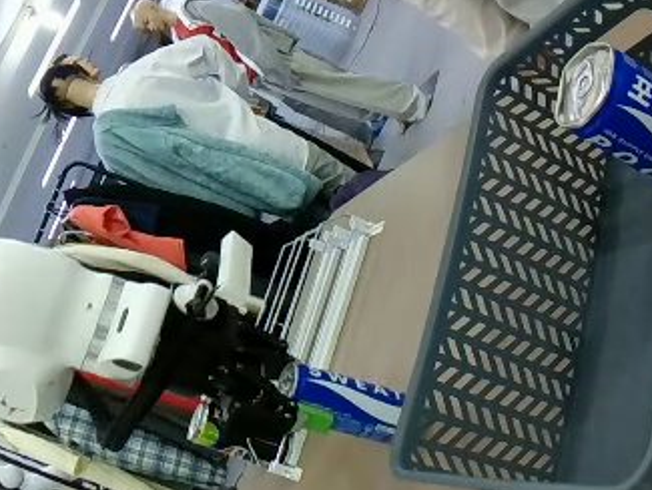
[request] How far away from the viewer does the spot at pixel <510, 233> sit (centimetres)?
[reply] 53.1 cm
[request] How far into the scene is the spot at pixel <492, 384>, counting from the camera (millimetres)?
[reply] 500 mm
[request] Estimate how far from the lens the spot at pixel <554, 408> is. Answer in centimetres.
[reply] 52.3 cm
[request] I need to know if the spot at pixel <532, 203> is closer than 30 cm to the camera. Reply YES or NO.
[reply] NO
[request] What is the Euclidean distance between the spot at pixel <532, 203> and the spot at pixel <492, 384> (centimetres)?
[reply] 14.1 cm
